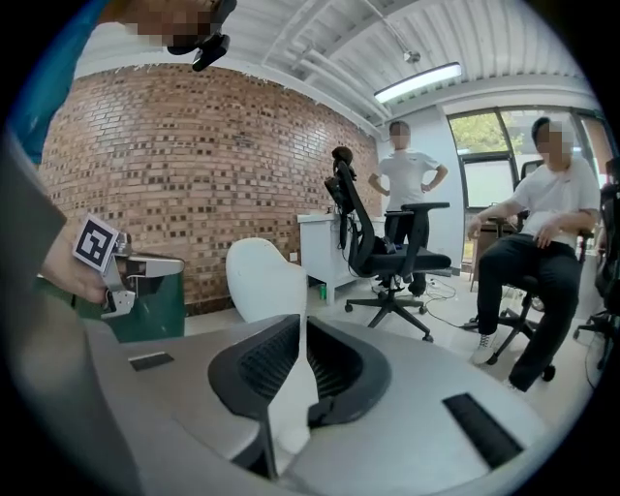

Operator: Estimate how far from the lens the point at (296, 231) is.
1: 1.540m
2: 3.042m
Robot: 1: 1.540m
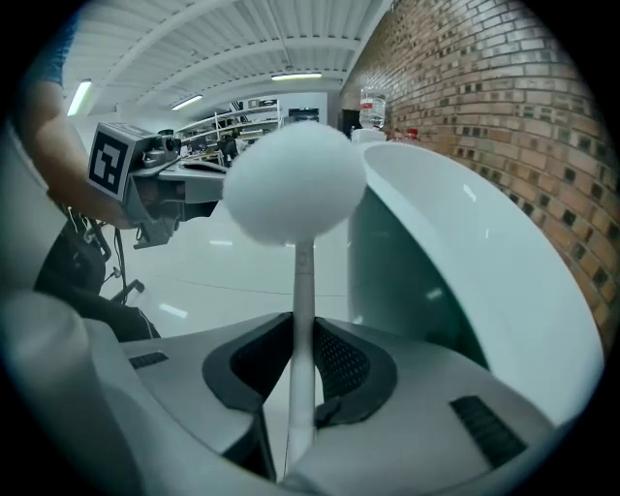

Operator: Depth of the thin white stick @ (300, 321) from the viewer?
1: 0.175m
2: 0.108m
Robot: 2: 0.108m
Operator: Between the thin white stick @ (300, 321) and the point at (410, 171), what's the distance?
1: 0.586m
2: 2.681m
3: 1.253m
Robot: 1: 0.586m
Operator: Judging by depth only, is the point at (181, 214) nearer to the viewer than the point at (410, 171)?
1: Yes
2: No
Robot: 1: Yes
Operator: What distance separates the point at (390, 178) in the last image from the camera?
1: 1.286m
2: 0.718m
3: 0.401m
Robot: 3: 0.401m
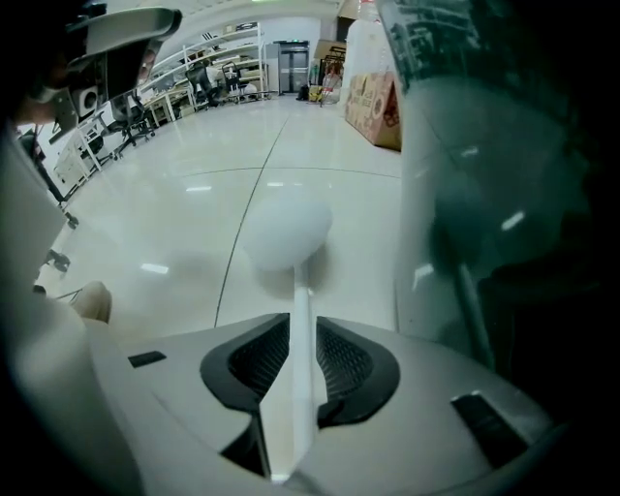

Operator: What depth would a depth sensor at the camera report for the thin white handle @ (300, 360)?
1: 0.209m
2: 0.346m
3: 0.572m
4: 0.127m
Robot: 4: 0.127m
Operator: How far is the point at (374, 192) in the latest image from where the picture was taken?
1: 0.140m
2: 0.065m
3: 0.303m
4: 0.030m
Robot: 3: 0.303m
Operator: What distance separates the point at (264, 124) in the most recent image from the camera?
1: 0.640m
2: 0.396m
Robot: 1: 0.640m
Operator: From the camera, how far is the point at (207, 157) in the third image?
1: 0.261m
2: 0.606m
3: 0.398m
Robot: 3: 0.398m
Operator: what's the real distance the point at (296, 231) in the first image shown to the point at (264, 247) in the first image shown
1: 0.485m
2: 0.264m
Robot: 1: 0.485m
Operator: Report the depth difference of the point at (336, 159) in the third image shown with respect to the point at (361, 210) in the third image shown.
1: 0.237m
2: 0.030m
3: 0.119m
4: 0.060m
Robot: 3: 0.119m
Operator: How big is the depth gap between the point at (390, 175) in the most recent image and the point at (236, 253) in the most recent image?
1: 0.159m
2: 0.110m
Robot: 1: 0.159m
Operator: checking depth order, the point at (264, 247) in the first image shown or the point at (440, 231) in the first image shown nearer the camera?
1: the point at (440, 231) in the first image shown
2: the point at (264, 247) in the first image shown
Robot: 2: the point at (264, 247) in the first image shown
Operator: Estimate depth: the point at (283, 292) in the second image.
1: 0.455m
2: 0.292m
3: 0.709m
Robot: 3: 0.709m
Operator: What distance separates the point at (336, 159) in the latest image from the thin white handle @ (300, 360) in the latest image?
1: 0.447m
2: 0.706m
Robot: 1: 0.447m
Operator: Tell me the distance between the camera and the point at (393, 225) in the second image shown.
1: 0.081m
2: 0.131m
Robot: 2: 0.131m
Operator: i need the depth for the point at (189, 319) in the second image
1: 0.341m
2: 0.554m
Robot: 2: 0.554m
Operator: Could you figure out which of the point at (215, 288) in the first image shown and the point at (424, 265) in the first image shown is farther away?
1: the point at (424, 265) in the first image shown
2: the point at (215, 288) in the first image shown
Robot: 2: the point at (215, 288) in the first image shown
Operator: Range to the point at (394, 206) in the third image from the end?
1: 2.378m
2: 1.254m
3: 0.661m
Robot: 2: 1.254m
